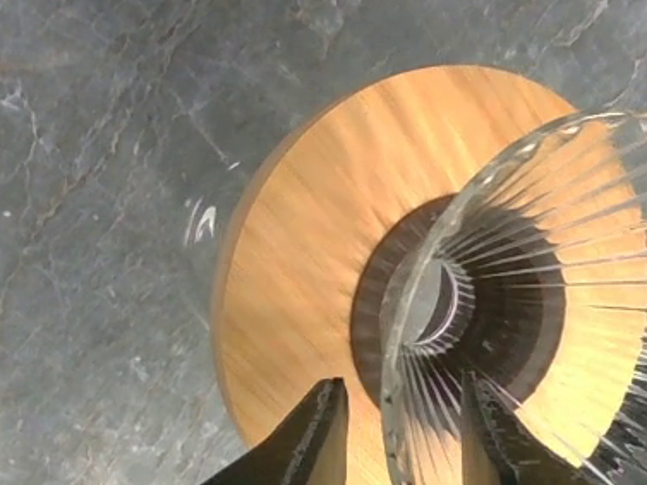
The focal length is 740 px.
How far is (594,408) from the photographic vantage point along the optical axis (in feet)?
0.601

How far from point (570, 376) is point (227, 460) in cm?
17.6

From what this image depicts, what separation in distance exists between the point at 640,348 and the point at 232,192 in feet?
0.578

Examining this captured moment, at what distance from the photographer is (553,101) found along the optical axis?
179mm

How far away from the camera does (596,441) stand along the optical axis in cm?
18.2

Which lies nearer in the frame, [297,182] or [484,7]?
[297,182]

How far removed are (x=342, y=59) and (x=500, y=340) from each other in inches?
6.43

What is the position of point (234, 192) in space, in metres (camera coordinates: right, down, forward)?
(-0.034, -0.019, 0.304)

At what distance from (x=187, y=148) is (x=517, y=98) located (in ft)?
0.508

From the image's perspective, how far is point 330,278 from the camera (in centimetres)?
16.3

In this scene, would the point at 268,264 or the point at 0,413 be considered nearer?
the point at 268,264

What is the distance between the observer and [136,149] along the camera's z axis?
290 millimetres

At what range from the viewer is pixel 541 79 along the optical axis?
34.9 cm

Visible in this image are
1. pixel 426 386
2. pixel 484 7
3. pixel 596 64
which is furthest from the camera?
pixel 596 64

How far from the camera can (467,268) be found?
0.193 meters

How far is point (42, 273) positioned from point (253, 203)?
0.501 ft

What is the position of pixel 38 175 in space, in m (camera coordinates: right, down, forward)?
(-0.100, -0.023, 0.279)

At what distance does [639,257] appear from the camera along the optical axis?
0.171 metres

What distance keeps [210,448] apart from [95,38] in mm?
165

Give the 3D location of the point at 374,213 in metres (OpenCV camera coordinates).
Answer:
(0.012, -0.006, 0.165)

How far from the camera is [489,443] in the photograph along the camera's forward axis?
103 millimetres

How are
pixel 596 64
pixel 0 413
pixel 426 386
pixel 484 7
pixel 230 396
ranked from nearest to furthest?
pixel 230 396, pixel 426 386, pixel 0 413, pixel 484 7, pixel 596 64

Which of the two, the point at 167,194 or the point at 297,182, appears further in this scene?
the point at 167,194
